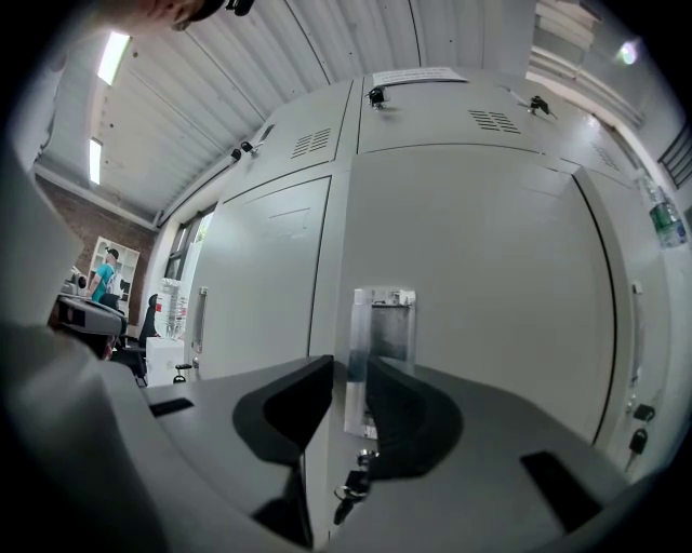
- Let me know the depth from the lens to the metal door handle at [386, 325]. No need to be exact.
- Around 5 inches.
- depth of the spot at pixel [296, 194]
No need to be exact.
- About 8 inches.
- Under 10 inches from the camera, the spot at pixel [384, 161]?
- yep
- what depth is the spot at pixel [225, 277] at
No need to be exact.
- Around 8 inches.
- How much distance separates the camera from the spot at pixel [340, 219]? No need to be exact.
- Roughly 6 inches.
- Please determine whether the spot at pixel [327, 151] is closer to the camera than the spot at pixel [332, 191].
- nope
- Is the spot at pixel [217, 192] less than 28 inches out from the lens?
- nope
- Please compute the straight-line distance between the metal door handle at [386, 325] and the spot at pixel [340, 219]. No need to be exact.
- My estimate is 4 inches.
